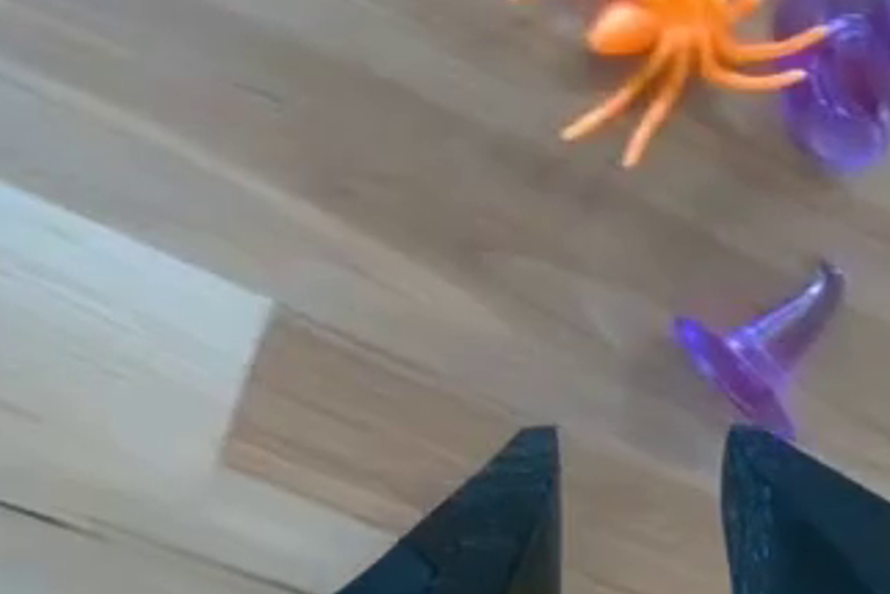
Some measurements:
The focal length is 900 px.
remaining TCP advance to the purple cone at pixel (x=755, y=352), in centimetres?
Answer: 2 cm.
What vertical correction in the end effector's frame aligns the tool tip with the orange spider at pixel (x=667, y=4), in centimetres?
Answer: Up: 5 cm.
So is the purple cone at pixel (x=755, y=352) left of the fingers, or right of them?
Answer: Right.
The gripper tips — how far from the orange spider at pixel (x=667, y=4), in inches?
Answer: 2 in.
